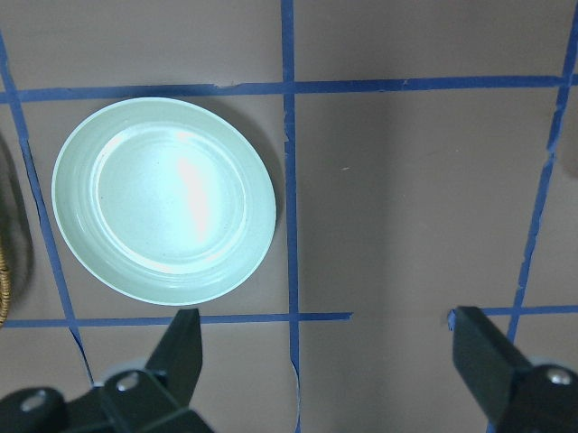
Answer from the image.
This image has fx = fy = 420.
- Is the width of the plate above 20 inches?
- no
- camera to the plate distance pls
- Maybe 15.4 inches.
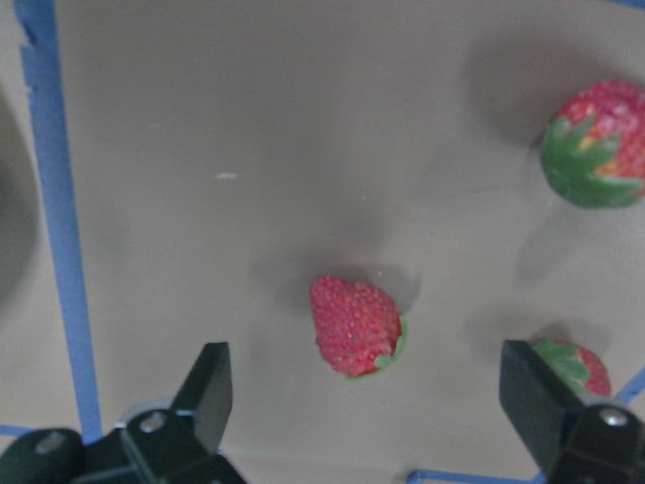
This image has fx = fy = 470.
- Is the width of the strawberry at (357,318) above 2 inches?
- no
- camera to the strawberry at (357,318) distance pls
- Maybe 6.0 inches.
